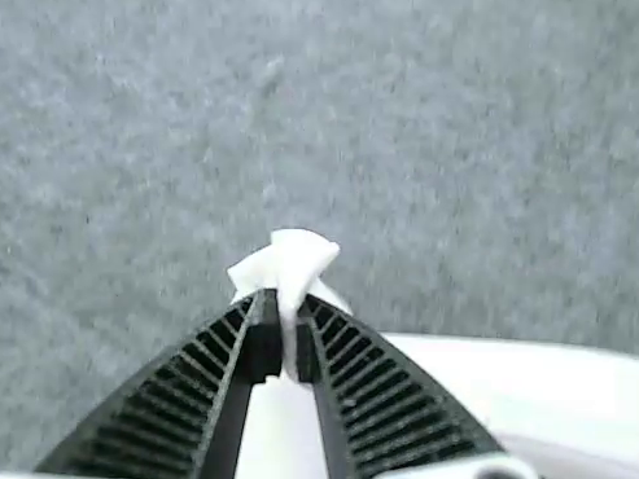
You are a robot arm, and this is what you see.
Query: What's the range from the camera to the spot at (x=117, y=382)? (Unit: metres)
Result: 0.210 m
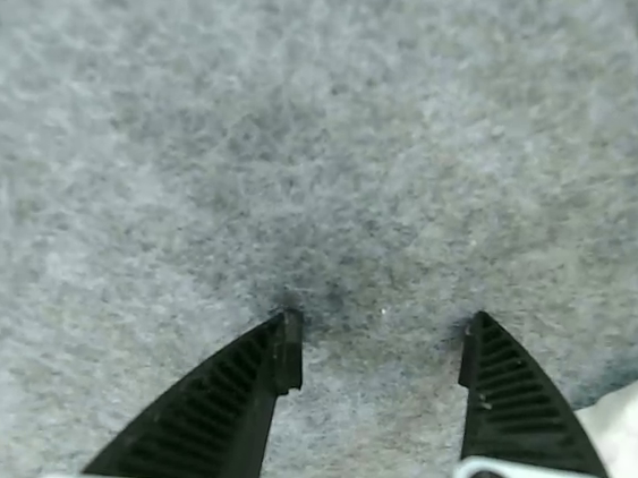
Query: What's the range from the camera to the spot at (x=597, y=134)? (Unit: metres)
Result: 0.078 m
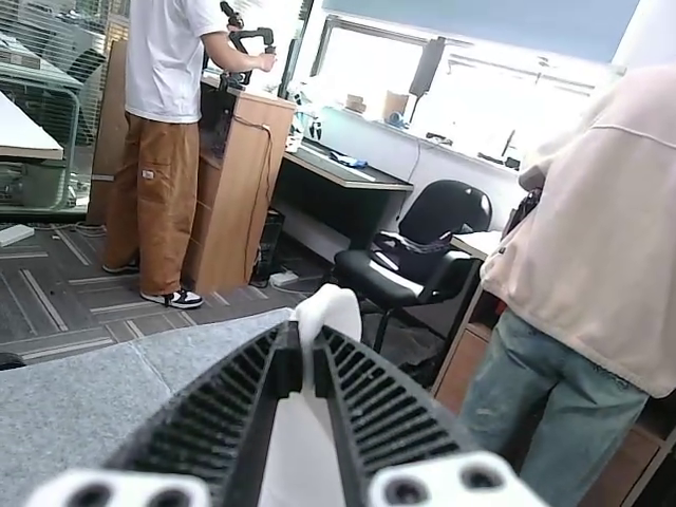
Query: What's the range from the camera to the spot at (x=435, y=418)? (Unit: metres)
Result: 0.089 m
